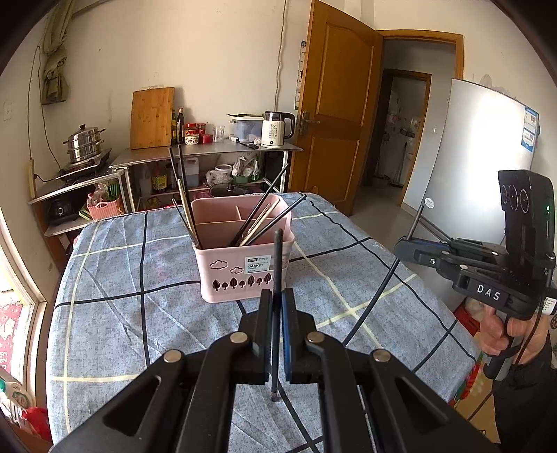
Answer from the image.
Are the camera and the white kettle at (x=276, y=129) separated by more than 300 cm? No
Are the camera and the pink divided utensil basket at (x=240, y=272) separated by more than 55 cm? No
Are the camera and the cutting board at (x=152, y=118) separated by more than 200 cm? No
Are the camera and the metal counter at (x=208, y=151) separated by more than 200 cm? No
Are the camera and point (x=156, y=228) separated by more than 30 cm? Yes
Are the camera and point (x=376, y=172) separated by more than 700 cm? No
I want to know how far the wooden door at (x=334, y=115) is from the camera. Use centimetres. 138.1
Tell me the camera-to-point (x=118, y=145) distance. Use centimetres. 110.7
